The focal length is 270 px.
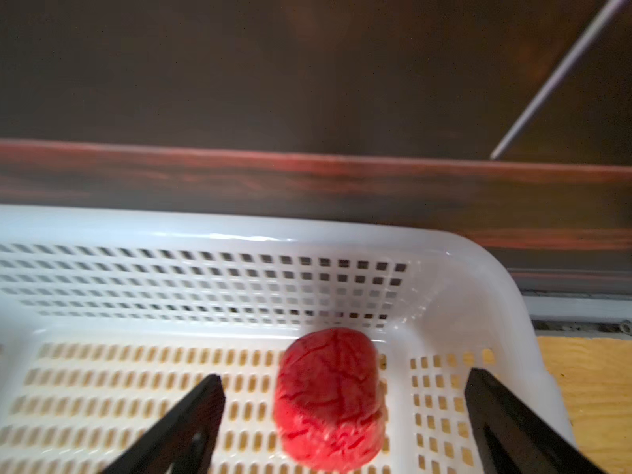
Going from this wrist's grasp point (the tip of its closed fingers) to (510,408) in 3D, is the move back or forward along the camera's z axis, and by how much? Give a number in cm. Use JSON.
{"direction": "back", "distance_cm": 2.2}

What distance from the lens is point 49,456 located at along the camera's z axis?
18.4cm

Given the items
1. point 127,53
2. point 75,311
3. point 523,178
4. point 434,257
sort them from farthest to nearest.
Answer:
point 75,311
point 434,257
point 523,178
point 127,53

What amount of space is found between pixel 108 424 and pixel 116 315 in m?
0.065

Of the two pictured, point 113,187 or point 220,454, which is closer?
point 113,187

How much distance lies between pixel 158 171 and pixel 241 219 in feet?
0.123

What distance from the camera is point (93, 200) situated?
13.2 centimetres

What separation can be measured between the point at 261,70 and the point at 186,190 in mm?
69

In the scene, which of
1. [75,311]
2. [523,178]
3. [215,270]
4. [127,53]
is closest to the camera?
[127,53]

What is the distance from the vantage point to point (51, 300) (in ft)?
0.619

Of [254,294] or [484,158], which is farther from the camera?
[254,294]

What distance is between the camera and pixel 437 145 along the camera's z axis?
82 mm

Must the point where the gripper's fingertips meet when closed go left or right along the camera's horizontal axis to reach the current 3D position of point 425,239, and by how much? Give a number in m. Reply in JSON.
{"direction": "right", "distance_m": 0.043}

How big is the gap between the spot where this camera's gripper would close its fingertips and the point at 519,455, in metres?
0.054

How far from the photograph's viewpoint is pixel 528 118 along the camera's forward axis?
0.231ft

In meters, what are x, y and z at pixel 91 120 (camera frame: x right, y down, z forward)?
(-0.068, -0.033, 0.088)

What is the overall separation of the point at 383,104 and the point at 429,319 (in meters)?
0.127

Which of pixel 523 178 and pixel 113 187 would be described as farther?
pixel 113 187

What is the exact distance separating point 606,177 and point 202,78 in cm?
14.0

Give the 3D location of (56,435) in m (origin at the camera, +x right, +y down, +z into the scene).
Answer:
(-0.166, 0.119, 0.189)

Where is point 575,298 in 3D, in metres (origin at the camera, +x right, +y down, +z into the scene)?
(0.227, 0.050, 0.210)

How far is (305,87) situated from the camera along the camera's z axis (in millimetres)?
69

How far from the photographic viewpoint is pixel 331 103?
7.2 cm

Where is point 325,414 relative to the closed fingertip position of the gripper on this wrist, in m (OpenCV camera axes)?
(-0.005, 0.035, 0.041)

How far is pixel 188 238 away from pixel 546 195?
0.157 meters

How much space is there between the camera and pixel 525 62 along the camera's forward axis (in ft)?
0.191

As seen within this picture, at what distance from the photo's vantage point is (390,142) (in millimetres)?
82
